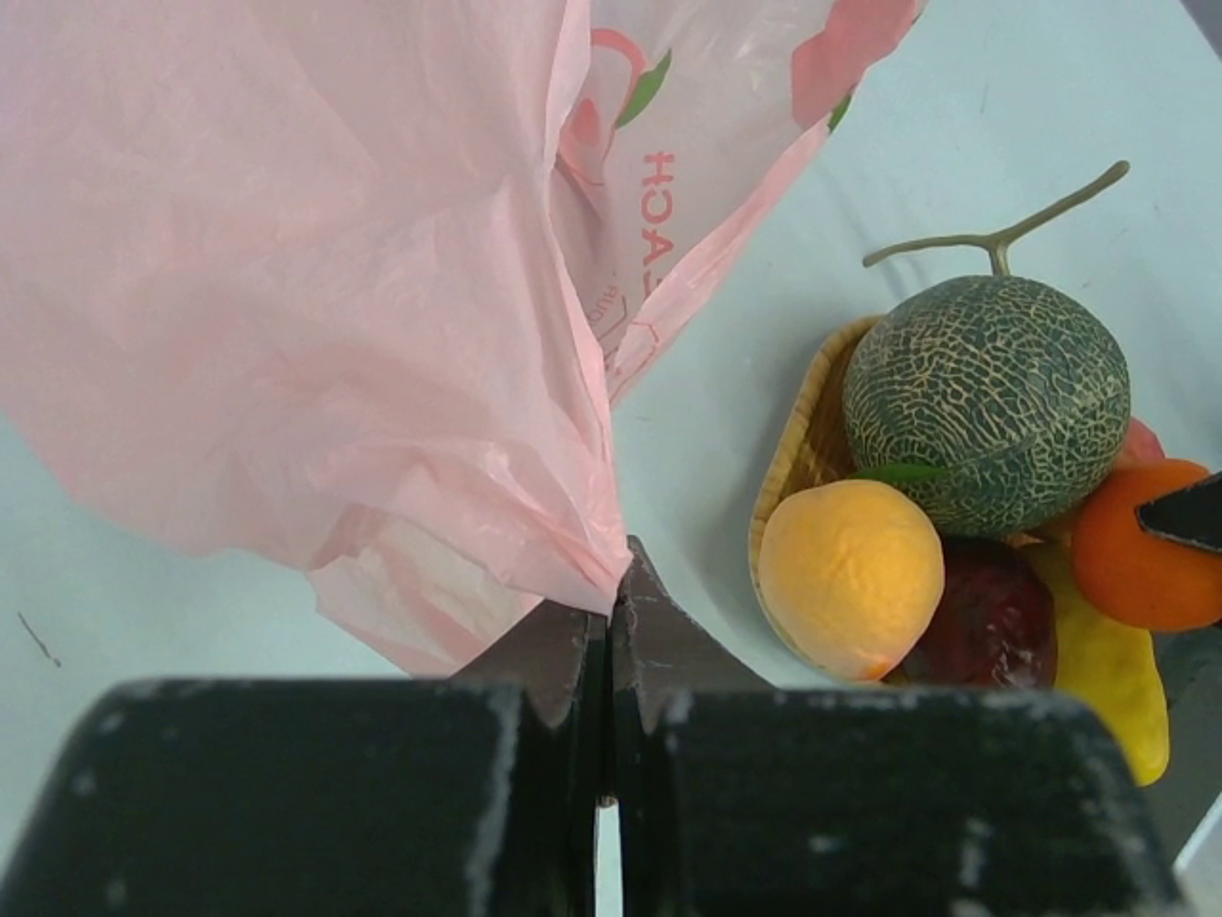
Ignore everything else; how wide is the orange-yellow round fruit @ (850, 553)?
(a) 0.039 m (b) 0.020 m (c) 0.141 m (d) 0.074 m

d

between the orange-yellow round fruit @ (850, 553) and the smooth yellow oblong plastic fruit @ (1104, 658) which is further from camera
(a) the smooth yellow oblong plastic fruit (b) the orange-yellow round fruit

a

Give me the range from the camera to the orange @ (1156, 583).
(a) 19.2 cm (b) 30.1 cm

b

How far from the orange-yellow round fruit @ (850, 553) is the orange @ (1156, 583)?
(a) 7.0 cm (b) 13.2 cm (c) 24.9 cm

b

